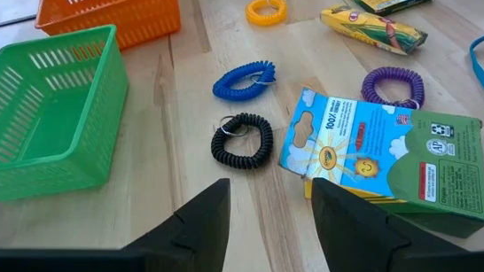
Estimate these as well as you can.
Query: If a background remover erased everything farther away than the nearer of the yellow coil near [260, 19] and the black coil near [237, 161], would the yellow coil near [260, 19] be erased?
Result: yes
Query: If the yellow coil near [260, 19] gets picked up only if it is not farther from the camera than the black coil near [237, 161], does the yellow coil near [260, 19] get picked up?
Result: no
